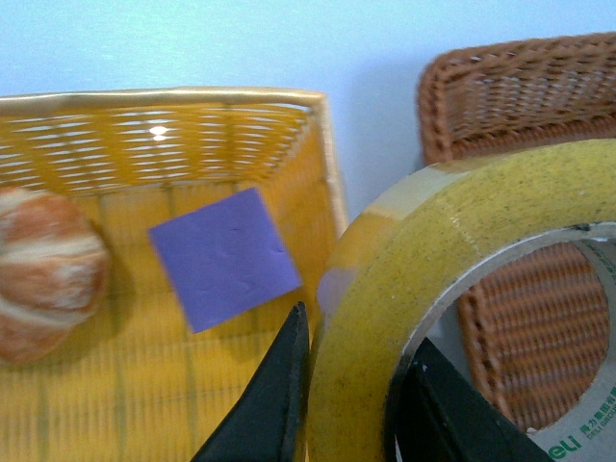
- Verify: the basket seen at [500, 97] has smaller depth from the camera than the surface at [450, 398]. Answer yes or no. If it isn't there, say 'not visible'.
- No.
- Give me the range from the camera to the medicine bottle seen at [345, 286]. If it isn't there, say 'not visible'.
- not visible
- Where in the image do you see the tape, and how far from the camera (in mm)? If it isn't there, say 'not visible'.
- [385, 279], 72 millimeters
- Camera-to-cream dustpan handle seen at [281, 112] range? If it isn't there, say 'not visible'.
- not visible
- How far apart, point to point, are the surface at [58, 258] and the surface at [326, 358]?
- 181 millimeters.
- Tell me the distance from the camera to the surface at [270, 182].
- 267 millimeters.
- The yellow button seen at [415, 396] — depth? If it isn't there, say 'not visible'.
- not visible
